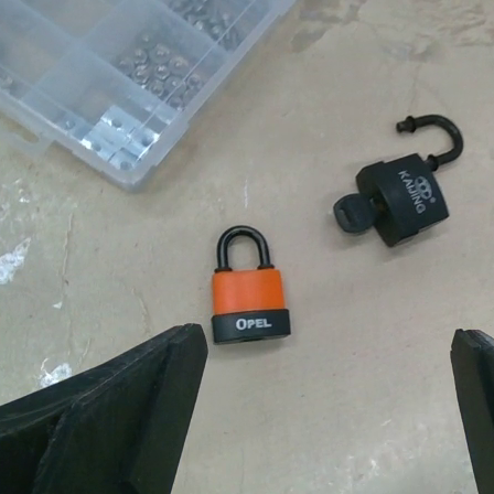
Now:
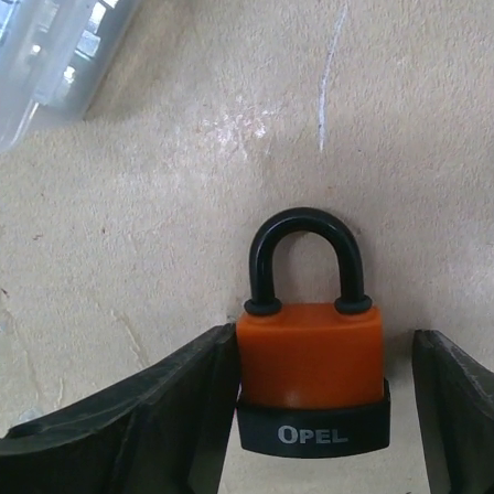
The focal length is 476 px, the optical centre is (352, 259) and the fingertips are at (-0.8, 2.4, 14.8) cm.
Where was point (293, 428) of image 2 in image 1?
[244, 319]
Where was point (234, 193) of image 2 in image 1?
[206, 224]
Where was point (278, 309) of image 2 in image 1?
[231, 269]
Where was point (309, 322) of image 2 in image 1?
[248, 270]
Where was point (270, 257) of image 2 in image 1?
[227, 247]
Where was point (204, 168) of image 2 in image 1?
[193, 214]
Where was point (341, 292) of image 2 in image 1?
[260, 263]
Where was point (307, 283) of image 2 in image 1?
[240, 266]
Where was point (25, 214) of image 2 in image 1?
[93, 237]
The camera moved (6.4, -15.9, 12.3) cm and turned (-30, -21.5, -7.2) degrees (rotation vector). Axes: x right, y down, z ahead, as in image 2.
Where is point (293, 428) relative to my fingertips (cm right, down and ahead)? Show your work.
Same point in image 1: (244, 319)
Lens distortion: small
Without the rotation = (244, 319) rotated by (30, 21.5, 7.2) degrees = (437, 54)
Shift in y = 54 - 428 = -374 px
Pixels from centre = 54 - 259 = -205 px
Depth = (focal length * move down - pixels from centre * move ahead) / shift = (476 * (-15.9) - (-205) * 12.3) / (-374) = (-7568.4 - (-2521.5)) / (-374) = -5046.9 / (-374) = 13.5 cm
Right of the camera = (x - centre x) * depth / focal length = (293 - 352) * 13.5 / 476 = -1.7 cm
Down from the camera = (y - centre y) * depth / focal length = (428 - 259) * 13.5 / 476 = 4.8 cm
From the fingertips = (right, down, depth) - fingertips = (-1.7, 4.8, 13.5) - (-0.8, 2.4, 14.8) = (-0.9, 2.4, -1.3) cm
Between the fingers? maybe
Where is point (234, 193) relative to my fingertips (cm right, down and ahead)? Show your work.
Same point in image 1: (206, 224)
Lens distortion: small
Without the rotation = (206, 224) rotated by (30, 21.5, 7.2) degrees = (407, -69)
Shift in y = -69 - 193 = -262 px
Pixels from centre = -69 - 259 = -328 px
Depth = (focal length * move down - pixels from centre * move ahead) / shift = (476 * (-15.9) - (-328) * 12.3) / (-262) = (-7568.4 - (-4034.4)) / (-262) = -3534 / (-262) = 13.5 cm
Right of the camera = (x - centre x) * depth / focal length = (234 - 352) * 13.5 / 476 = -3.3 cm
Down from the camera = (y - centre y) * depth / focal length = (193 - 259) * 13.5 / 476 = -1.9 cm
From the fingertips = (right, down, depth) - fingertips = (-3.3, -1.9, 13.5) - (-0.8, 2.4, 14.8) = (-2.5, -4.3, -1.3) cm
Between the fingers? no
